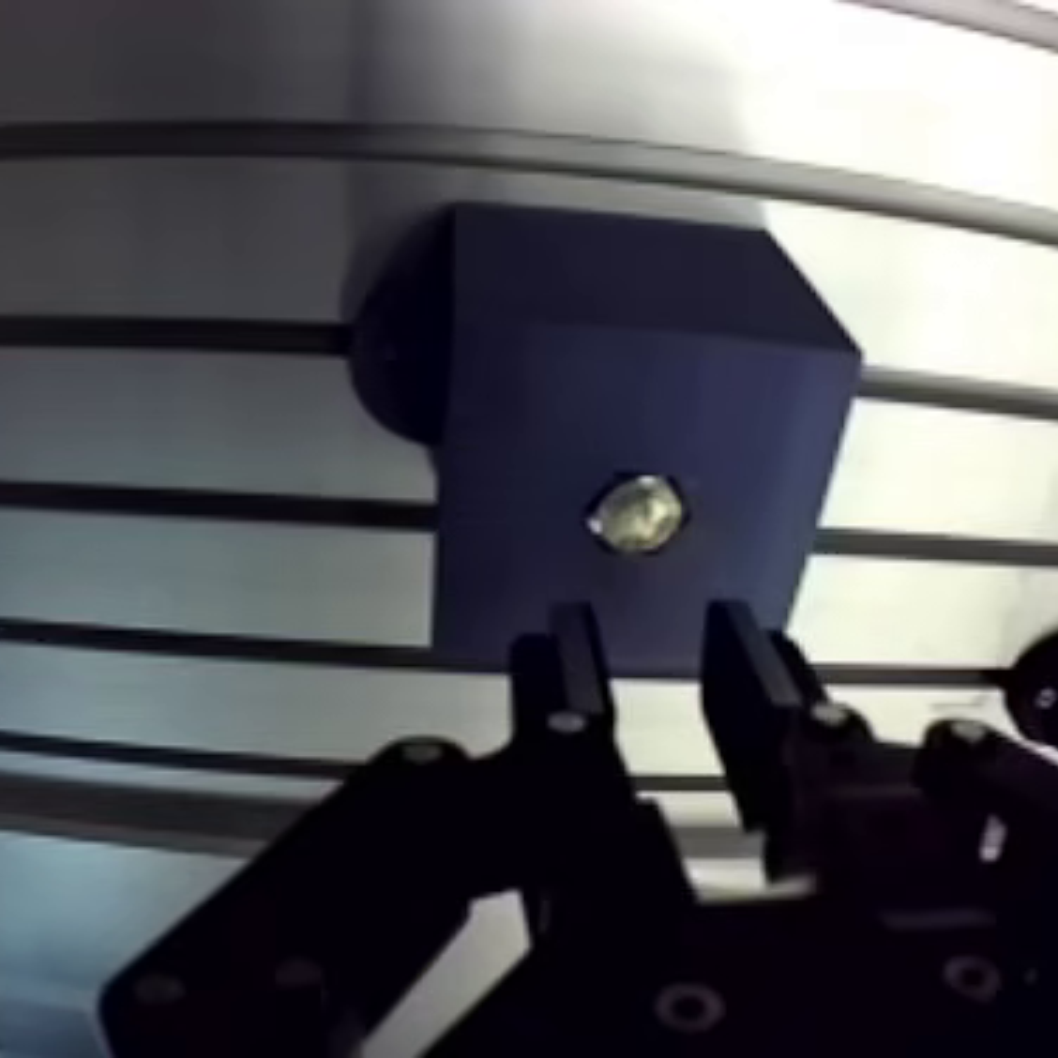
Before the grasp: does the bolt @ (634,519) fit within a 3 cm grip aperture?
yes
